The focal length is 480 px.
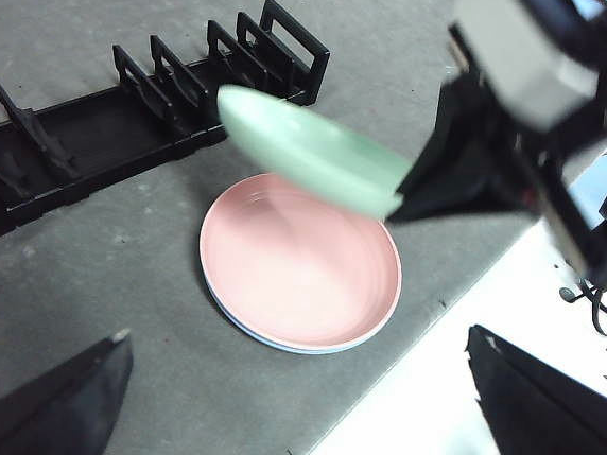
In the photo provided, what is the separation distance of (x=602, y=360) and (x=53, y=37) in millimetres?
742

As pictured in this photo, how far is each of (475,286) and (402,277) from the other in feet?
0.288

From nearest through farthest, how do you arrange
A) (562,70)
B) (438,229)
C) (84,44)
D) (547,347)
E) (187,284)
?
(562,70) → (187,284) → (547,347) → (438,229) → (84,44)

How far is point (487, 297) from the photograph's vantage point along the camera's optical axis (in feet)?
1.741

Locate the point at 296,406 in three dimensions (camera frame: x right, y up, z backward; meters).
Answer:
(-0.006, -0.153, -0.413)

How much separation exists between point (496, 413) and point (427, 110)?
25.00 inches

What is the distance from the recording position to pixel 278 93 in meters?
0.608

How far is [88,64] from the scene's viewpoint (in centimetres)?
59.1

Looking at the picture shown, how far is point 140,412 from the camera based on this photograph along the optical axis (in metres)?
0.383

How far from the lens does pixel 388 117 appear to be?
0.665 meters

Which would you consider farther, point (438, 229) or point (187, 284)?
point (438, 229)

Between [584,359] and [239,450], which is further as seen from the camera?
[584,359]

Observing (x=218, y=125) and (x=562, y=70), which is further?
(x=218, y=125)

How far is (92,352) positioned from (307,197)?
43.0cm

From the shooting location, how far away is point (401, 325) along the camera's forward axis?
48.2cm

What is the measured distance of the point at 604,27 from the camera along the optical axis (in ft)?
0.710

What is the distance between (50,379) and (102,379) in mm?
12

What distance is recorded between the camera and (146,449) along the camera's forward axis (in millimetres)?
370

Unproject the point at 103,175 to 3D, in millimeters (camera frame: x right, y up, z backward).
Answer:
(-200, 52, -482)

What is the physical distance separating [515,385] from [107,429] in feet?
0.293

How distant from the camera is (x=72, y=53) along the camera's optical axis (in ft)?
1.957

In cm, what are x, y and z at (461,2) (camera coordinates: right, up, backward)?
(7.6, 10.9, -23.5)

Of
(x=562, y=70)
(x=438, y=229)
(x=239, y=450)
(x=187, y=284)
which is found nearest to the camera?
(x=562, y=70)
